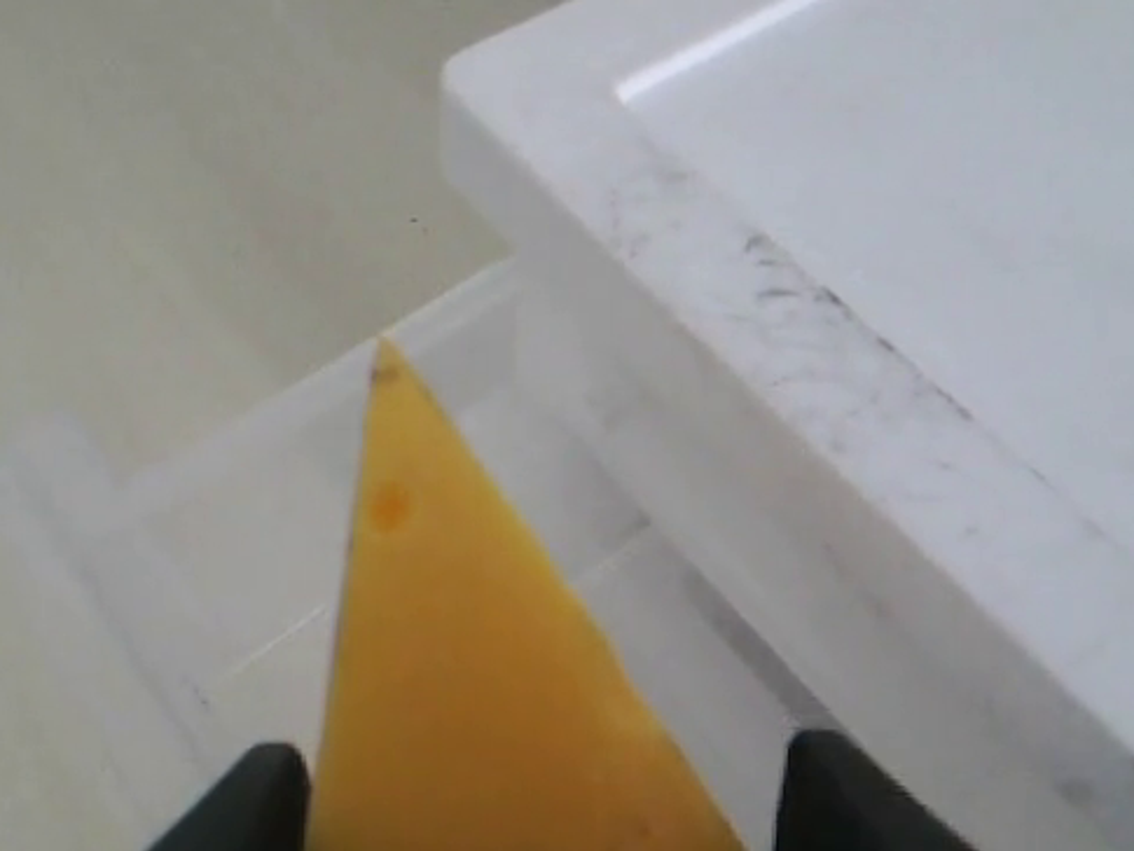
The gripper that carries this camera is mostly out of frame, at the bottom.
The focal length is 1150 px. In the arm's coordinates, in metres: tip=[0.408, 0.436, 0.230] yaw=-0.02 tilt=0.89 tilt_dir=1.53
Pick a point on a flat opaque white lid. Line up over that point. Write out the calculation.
Flat opaque white lid: at (1015, 305)
Spot straight below the gripper: (538, 819)
Offset right in the picture ≈ 0.064 m
Offset up in the picture ≈ 0.070 m
Picture right, in the arm's axes = (cos(yaw), sin(yaw)) = (cos(-0.02), sin(-0.02)) = (1.000, -0.020)
Picture up, in the arm's axes = (-sin(yaw), cos(yaw)) = (0.020, 1.000)
Move = offset right · picture right + offset up · picture up = 0.064 · (1.000, -0.020) + 0.070 · (0.020, 1.000) = (0.065, 0.069) m
New position = tip + move = (0.408, 0.436) + (0.065, 0.069) = (0.473, 0.505) m
Length of the move = √(0.065² + 0.069²) = 0.095 m
Lined up already (within 0.02 m)? 0.095 ≥ 0.02, so no
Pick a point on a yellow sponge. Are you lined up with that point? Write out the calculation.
Yellow sponge: at (466, 632)
Spot straight below the gripper: (538, 819)
Offset right in the picture ≈ -0.008 m
Offset up in the picture ≈ 0.016 m
Picture right, in the arm's axes = (cos(yaw), sin(yaw)) = (cos(-0.02), sin(-0.02)) = (1.000, -0.020)
Picture up, in the arm's axes = (-sin(yaw), cos(yaw)) = (0.020, 1.000)
Move = offset right · picture right + offset up · picture up = -0.008 · (1.000, -0.020) + 0.016 · (0.020, 1.000) = (-0.008, 0.016) m
New position = tip + move = (0.408, 0.436) + (-0.008, 0.016) = (0.400, 0.452) m
Length of the move = √((-0.008)² + 0.016²) = 0.018 m
Lined up (within 0.02 m)? 0.018 < 0.02, so yes
